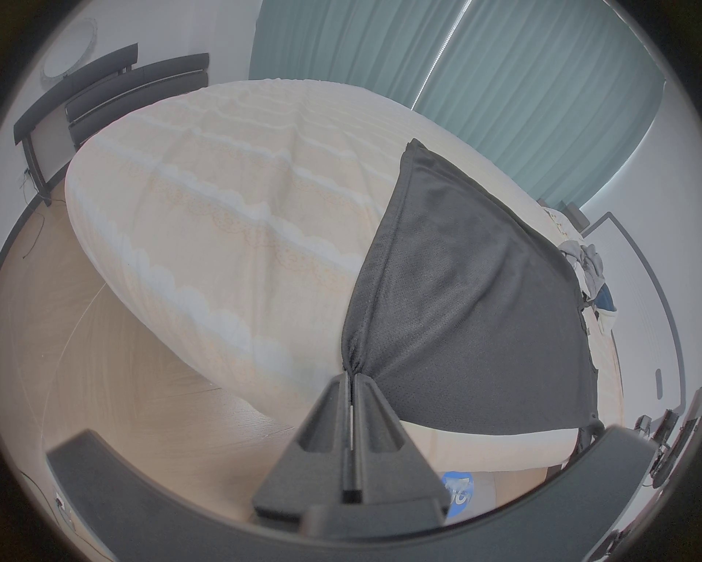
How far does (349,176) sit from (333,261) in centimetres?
11.7

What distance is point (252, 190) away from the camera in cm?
13.6

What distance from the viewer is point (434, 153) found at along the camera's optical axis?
0.982 ft

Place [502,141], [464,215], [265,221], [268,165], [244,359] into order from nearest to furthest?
1. [244,359]
2. [265,221]
3. [268,165]
4. [464,215]
5. [502,141]

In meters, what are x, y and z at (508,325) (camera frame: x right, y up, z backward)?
(0.151, -0.042, -0.147)

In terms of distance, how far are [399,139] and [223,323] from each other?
44.0 cm

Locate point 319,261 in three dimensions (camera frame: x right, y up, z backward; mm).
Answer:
(-21, 13, -126)

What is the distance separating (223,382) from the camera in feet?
0.325

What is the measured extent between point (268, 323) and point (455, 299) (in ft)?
0.445

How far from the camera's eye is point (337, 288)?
0.396 ft

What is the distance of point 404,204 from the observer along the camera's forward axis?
7.39 inches

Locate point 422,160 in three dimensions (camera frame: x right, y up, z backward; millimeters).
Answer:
(121, 203, -273)

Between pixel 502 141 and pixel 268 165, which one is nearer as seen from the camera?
pixel 268 165

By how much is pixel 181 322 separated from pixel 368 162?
25.7 centimetres

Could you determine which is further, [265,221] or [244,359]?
[265,221]

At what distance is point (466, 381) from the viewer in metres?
0.116

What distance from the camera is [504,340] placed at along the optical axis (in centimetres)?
13.8

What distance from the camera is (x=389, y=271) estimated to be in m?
0.136

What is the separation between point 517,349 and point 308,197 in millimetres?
239

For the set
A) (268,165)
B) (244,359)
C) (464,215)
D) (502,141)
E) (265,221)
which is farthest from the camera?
(502,141)

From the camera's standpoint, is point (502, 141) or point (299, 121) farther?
point (502, 141)

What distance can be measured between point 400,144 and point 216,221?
1.191ft

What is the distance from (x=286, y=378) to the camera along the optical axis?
0.093 m
